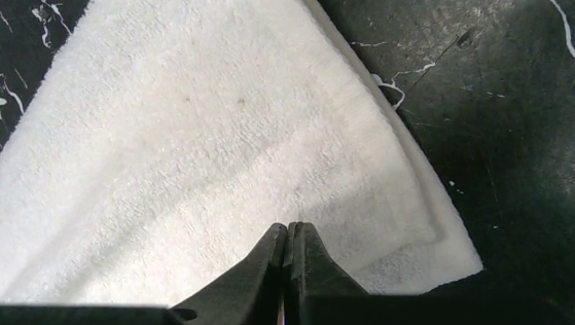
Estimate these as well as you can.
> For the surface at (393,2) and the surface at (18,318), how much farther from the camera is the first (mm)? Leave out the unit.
101
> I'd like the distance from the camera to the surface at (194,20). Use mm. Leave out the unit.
163
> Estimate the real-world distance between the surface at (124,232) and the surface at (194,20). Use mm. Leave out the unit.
105
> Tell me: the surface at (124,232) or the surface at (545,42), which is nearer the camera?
surface at (545,42)
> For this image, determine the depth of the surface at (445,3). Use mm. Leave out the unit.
127
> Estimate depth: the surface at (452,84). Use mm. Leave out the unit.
132
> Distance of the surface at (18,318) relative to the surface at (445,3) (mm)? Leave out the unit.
128
